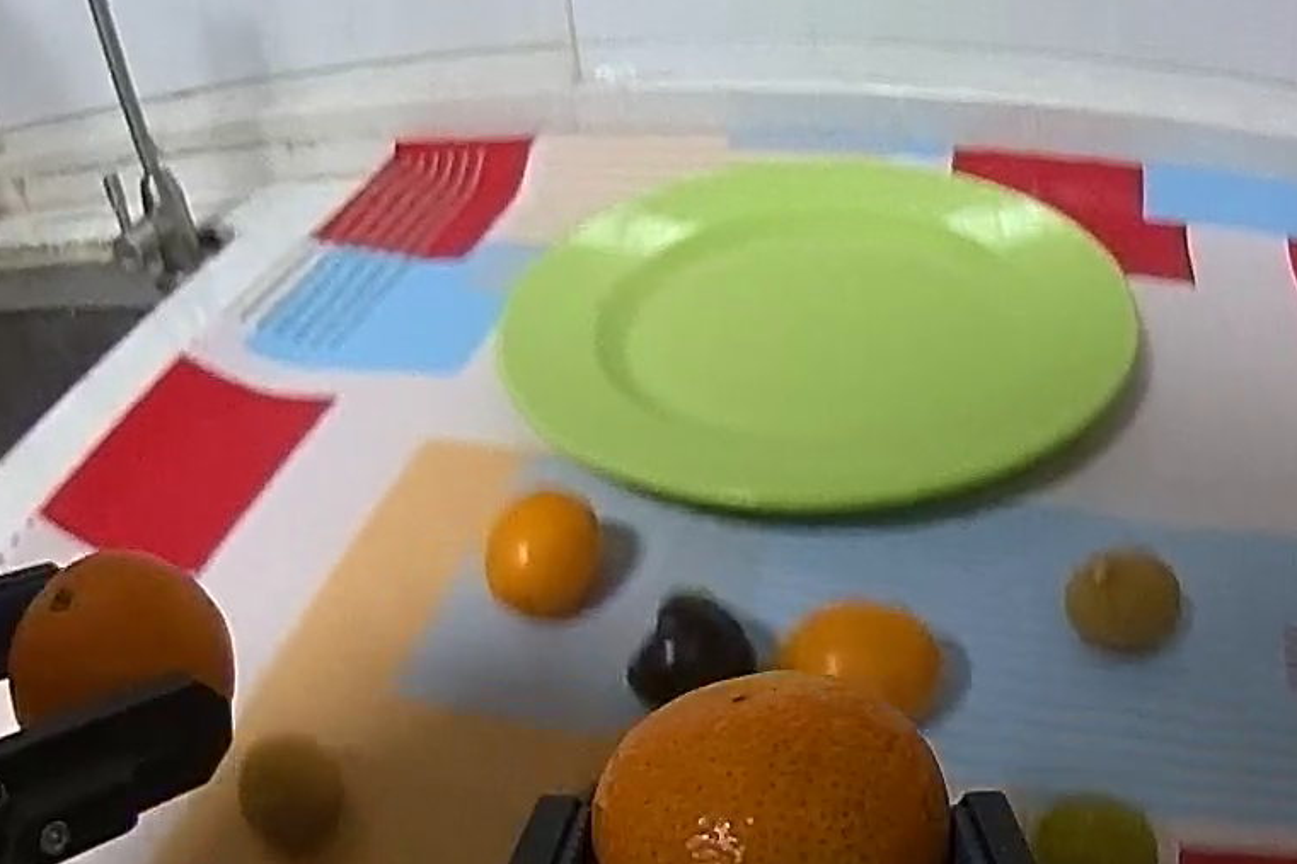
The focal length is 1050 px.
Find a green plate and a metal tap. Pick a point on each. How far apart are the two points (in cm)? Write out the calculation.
Green plate: pixel (842, 331), depth ≈ 36.2 cm
Metal tap: pixel (161, 239), depth ≈ 48.0 cm
Offset across the image ≈ 36.3 cm
Depth offset = 48.0 − 36.2 = 11.8 cm
Distance = √(offset across the image² + depth offset²) = √(36.3² + 11.8²) = 38.2 cm
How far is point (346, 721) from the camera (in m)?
0.26
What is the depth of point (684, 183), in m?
0.42
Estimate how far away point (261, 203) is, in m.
0.53
